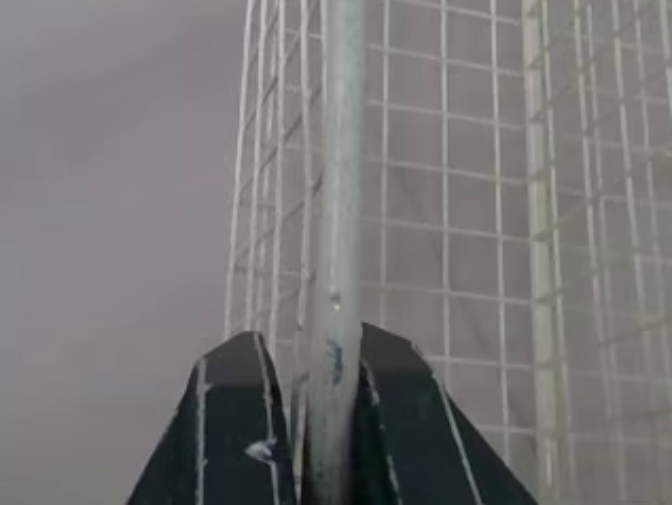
- depth offset point <49, 255> relative to point <357, 325>: 8 cm
- distance from camera to point <331, 429>: 7 cm
- closer one (point <539, 402>, point <204, 444>): point <204, 444>
